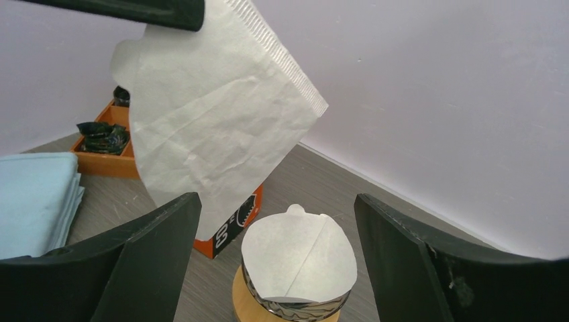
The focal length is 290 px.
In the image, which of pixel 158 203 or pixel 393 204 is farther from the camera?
pixel 393 204

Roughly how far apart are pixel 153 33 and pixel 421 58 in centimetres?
54.2

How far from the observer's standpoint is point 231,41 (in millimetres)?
116

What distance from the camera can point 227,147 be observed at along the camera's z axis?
0.449ft

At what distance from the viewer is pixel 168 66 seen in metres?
0.110

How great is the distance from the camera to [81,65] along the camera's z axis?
24.19 inches

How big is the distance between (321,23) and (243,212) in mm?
419

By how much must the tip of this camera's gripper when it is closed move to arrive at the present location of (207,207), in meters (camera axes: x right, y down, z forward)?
(-0.035, 0.004, 0.000)

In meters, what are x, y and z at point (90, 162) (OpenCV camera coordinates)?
(-0.341, -0.005, 0.515)

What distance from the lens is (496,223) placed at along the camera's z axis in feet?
1.906

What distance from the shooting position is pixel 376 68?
1.903 ft

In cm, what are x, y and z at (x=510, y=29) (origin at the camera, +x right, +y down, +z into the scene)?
(35.8, -21.0, 44.6)

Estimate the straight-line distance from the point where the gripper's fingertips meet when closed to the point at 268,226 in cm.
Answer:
14.4

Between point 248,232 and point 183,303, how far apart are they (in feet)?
0.630

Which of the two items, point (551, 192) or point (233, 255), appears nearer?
point (233, 255)

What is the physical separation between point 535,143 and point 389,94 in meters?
0.259

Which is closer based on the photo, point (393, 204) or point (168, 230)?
point (168, 230)

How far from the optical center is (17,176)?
434 millimetres

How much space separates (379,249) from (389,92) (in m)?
0.537

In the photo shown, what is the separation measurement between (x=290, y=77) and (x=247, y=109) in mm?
27

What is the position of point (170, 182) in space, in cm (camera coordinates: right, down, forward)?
(-5.0, 0.8, 13.1)

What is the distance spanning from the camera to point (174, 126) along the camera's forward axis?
0.395 feet

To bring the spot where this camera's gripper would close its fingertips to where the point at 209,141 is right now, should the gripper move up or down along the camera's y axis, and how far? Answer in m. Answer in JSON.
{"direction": "up", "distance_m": 0.028}

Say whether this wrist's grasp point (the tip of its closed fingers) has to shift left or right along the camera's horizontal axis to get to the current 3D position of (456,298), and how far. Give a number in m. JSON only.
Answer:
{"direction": "right", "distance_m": 0.043}

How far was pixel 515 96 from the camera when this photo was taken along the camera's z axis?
47.8 centimetres

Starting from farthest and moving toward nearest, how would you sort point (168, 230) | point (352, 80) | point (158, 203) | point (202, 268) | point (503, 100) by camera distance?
point (352, 80)
point (503, 100)
point (202, 268)
point (158, 203)
point (168, 230)

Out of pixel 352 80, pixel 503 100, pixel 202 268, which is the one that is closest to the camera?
pixel 202 268
